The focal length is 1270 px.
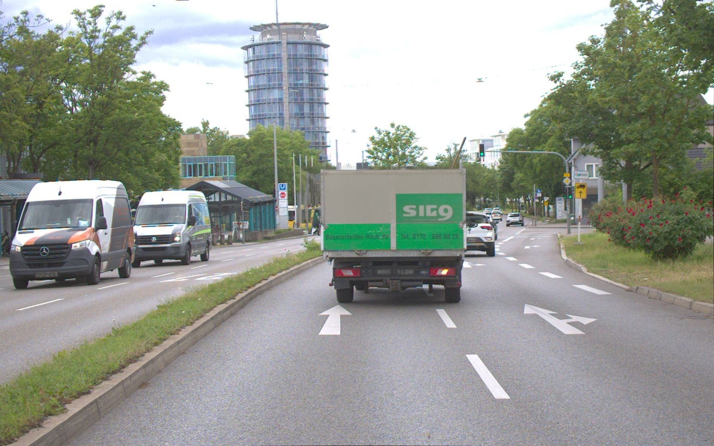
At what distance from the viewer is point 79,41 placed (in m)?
77.2

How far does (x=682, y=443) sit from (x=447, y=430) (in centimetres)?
157

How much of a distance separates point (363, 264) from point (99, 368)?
9.70 m

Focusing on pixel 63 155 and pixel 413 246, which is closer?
pixel 413 246

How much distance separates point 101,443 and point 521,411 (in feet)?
10.4

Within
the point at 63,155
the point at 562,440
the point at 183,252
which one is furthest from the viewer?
the point at 63,155

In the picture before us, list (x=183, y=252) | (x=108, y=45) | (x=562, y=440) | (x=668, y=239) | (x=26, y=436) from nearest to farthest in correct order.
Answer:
(x=26, y=436), (x=562, y=440), (x=668, y=239), (x=183, y=252), (x=108, y=45)

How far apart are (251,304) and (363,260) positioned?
2.01 meters

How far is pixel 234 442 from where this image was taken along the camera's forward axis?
8.34 meters

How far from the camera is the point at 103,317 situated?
19.0 m

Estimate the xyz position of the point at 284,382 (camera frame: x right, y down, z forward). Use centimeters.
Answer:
(-62, 143, 1121)

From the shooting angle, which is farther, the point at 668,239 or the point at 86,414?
the point at 668,239

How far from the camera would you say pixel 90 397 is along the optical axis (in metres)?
9.25

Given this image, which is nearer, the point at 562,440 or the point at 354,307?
the point at 562,440

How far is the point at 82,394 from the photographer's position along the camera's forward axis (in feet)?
30.1

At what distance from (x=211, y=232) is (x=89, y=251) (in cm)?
1518

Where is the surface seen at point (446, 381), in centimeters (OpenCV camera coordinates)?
(81, 143, 1120)

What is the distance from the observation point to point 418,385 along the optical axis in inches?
429

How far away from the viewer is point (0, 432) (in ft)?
25.0

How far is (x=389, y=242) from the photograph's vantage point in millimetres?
18599

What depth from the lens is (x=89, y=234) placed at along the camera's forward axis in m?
30.2

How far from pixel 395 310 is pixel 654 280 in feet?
26.6

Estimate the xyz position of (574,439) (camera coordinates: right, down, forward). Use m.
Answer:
(1.45, 1.45, 8.41)
